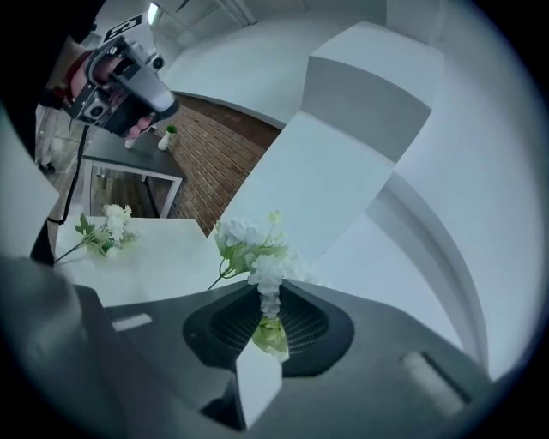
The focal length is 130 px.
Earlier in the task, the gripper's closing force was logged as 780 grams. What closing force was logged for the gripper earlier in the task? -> The logged closing force was 780 grams.
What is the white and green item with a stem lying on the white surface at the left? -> A sprig of flowers
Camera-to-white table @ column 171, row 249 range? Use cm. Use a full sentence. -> The camera is 43.1 cm from the white table @ column 171, row 249.
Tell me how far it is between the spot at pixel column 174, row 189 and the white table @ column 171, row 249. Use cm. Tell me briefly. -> approx 81.2 cm
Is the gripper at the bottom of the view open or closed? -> It isn't clear from this view whether the gripper is open or closed.
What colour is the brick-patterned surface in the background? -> Reddish brown
